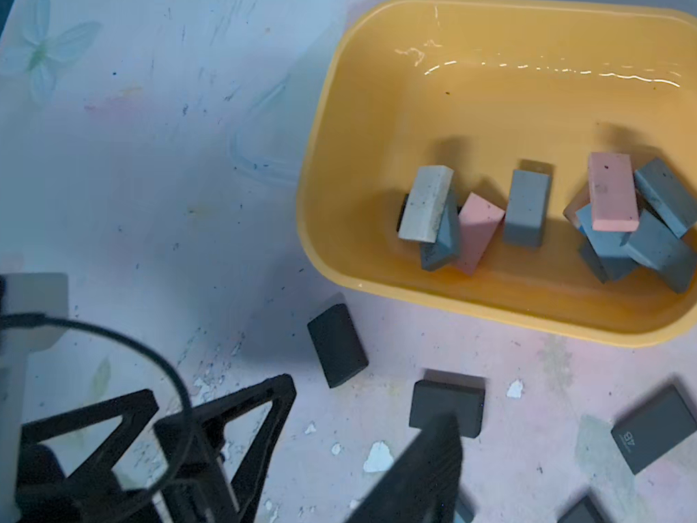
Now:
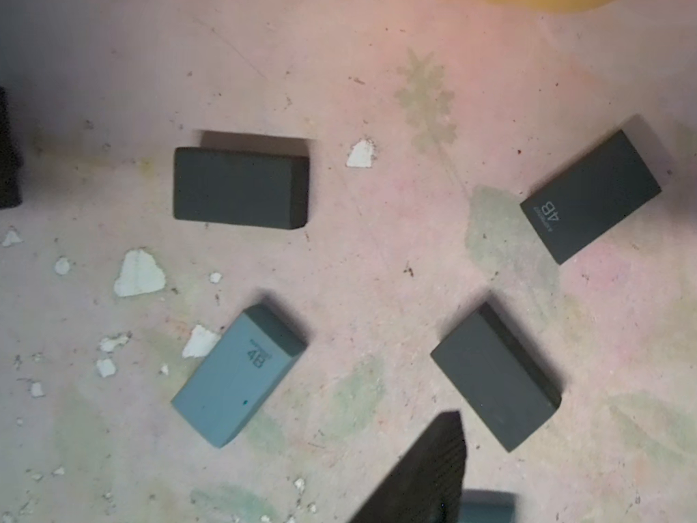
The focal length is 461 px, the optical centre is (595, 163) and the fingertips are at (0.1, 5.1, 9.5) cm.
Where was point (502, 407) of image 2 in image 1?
out of view
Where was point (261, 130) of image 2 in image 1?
[459, 370]
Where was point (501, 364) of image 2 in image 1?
out of view
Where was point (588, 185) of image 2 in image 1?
[654, 422]
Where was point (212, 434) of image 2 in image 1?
out of view
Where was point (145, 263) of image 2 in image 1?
[383, 451]
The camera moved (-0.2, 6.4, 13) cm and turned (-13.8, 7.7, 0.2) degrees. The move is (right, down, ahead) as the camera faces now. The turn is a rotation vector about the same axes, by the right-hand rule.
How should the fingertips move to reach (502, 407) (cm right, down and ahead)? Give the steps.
Same point in image 1: out of view, so can't triangulate
Estimated depth ≈ 16.5 cm
Right of the camera ≈ -3.4 cm
Down from the camera ≈ 8.1 cm
From the fingertips = (right, down, depth) − fingertips = (-3.4, 8.1, 16.5) − (0.1, 5.1, 9.5) = (-3.5, 3.0, 7.0) cm
Would the fingertips close on that exact spot? no
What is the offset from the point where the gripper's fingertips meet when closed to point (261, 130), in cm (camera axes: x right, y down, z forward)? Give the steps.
Same point in image 1: (459, 370)
Lens distortion: small
With the camera's turn undone = (459, 370) rotated by (13.8, -7.7, -0.2) degrees = (402, 254)
Parallax in x = 402 − 261 = 141 px
Pixels from centre = 402 − 595 = -193 px
Depth = (focal length × move right − pixels from centre × move ahead) / parallax = (461 × (-0.2) − (-193) × 13) / 141 = (-92.2 − (-2509)) / 141 = 2416.8 / 141 = 17.1 cm
Right of the camera = (x − centre x) × depth / focal length = (261 − 595) × 17.1 / 461 = -12.4 cm
Down from the camera = (y − centre y) × depth / focal length = (130 − 163) × 17.1 / 461 = -1.2 cm
From the fingertips = (right, down, depth) − fingertips = (-12.4, -1.2, 17.1) − (0.1, 5.1, 9.5) = (-12.5, -6.3, 7.6) cm
Would the fingertips close on that exact spot? no
